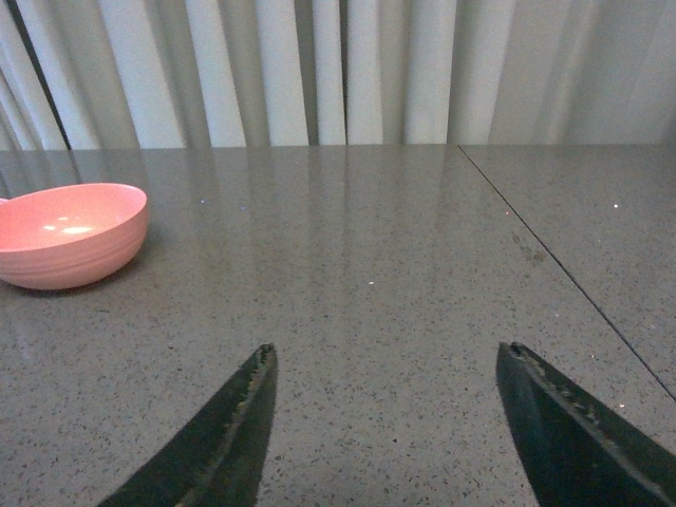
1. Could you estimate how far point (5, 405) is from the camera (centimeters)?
I'd estimate 24.6 cm.
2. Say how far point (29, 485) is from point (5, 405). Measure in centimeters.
Looks like 6.5 cm.
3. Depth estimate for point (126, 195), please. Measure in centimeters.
About 40.1 cm from the camera.
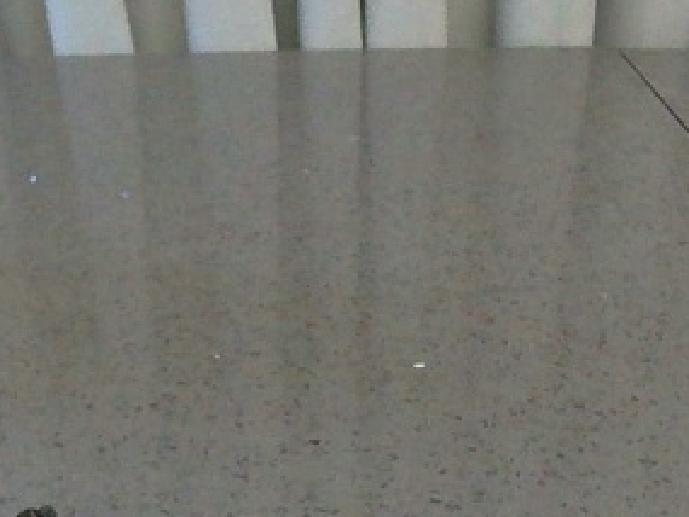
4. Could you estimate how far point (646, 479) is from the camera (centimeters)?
I'd estimate 29.2 cm.
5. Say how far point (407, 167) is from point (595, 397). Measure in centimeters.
Looks like 22.0 cm.
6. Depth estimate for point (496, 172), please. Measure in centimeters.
About 51.2 cm from the camera.
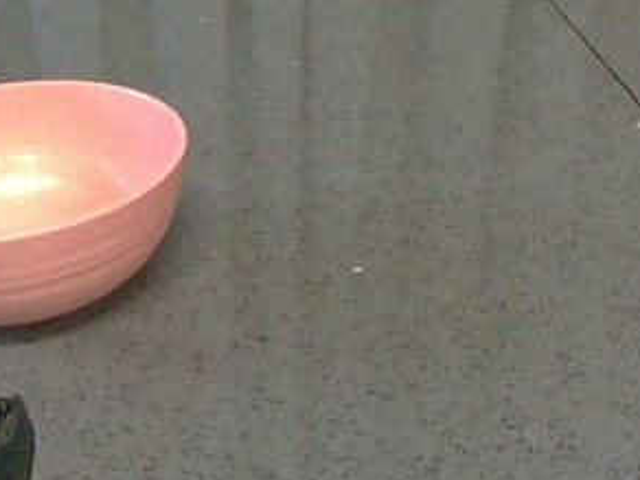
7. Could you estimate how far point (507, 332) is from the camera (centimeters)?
I'd estimate 31.9 cm.
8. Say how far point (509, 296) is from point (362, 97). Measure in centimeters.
Looks like 20.3 cm.
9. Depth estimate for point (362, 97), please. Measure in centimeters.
About 50.6 cm from the camera.
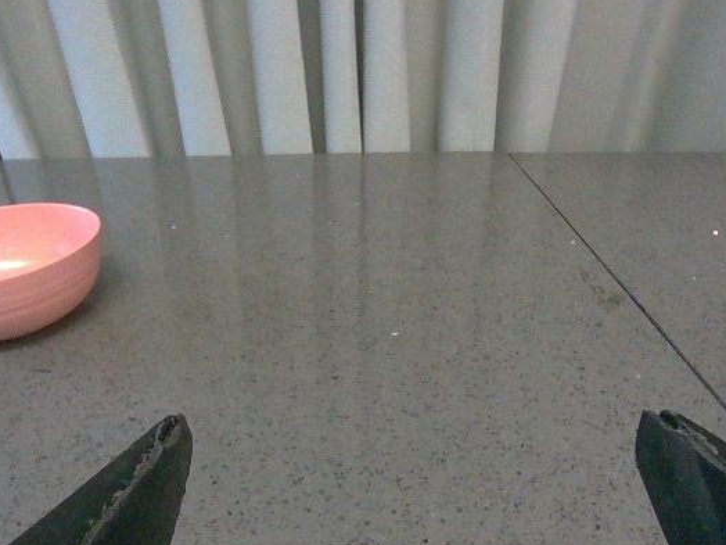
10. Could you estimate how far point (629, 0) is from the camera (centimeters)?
I'd estimate 67.1 cm.
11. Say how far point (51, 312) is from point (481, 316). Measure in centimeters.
Looks like 27.3 cm.
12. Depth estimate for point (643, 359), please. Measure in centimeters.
About 32.6 cm from the camera.
